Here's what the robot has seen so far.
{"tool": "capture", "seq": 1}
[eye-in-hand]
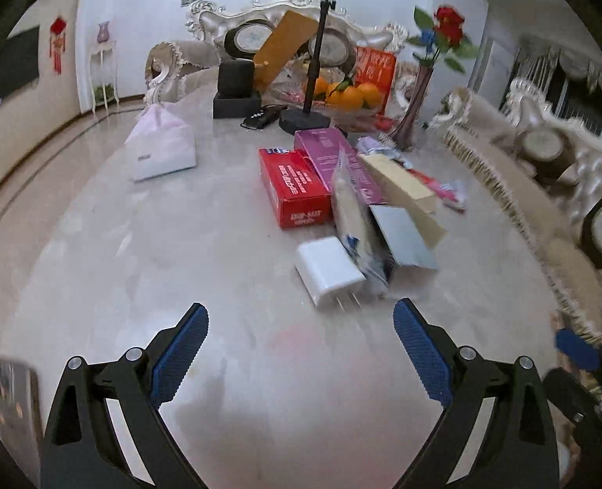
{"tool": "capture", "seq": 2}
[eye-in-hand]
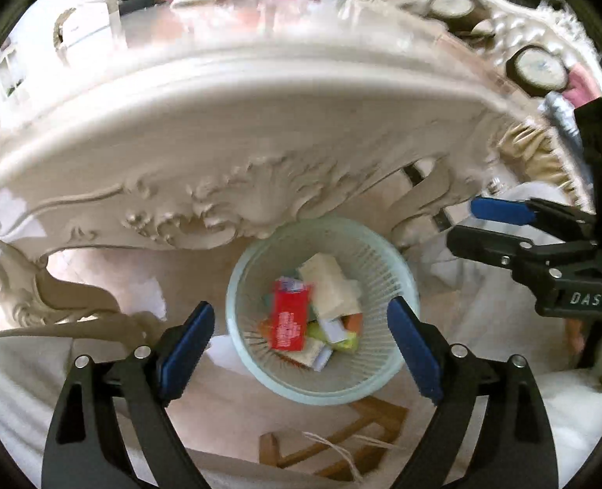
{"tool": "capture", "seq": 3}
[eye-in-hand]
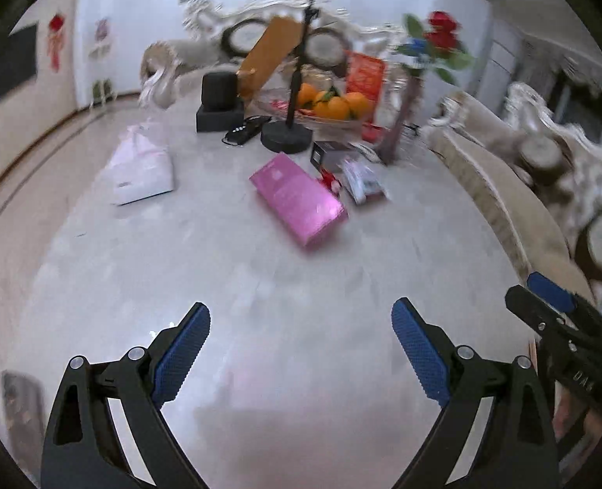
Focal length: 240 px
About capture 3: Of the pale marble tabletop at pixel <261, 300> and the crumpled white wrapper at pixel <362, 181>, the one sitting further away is the crumpled white wrapper.
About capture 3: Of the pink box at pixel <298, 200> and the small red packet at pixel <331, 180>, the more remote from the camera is the small red packet.
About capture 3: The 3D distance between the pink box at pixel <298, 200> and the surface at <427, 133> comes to 131.7 centimeters.
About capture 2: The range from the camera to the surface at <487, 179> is 31.5 centimeters.
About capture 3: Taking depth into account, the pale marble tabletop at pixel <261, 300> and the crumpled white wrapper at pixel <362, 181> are 20.3 centimeters apart.
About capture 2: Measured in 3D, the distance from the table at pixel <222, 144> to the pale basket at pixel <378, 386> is 29.4 centimeters.
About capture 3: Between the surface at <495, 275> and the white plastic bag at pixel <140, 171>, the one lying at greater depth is the surface at <495, 275>.
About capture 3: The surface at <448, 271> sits 27.3 centimeters from the camera.
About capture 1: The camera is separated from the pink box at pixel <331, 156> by 24.6 centimeters.
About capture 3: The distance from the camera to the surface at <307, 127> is 46.2 centimeters.
